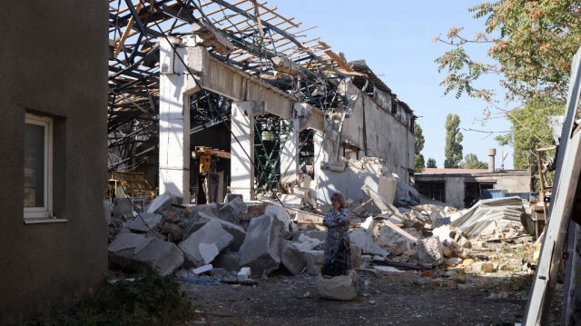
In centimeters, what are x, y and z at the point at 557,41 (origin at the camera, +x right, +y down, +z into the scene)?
(554, -252, 1197)

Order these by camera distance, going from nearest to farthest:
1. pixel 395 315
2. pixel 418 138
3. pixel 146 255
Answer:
pixel 395 315 < pixel 146 255 < pixel 418 138

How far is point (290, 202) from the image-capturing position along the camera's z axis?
19.7m

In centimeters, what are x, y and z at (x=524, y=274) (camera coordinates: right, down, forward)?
(445, 212, 1098)

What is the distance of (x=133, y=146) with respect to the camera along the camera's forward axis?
28297mm

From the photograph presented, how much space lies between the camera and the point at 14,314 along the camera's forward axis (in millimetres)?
5293

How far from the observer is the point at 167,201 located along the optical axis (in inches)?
510

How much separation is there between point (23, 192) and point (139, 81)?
46.5 feet

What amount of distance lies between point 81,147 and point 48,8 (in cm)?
152

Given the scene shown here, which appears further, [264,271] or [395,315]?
[264,271]

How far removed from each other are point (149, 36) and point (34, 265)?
12.6 metres

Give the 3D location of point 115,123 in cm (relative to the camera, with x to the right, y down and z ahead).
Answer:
(-783, -179, 2586)

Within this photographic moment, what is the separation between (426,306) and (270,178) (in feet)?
50.8

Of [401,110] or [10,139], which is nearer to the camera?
[10,139]

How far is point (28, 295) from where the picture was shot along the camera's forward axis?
5.49 meters

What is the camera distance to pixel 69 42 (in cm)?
629

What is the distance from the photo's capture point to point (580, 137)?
3598 mm

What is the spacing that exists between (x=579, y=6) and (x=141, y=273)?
9.94 m

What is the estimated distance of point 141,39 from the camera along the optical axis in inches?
622

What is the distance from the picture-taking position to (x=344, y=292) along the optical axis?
8695 mm

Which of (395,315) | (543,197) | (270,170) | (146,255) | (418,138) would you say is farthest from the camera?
(418,138)

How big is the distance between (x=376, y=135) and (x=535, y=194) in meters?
14.3
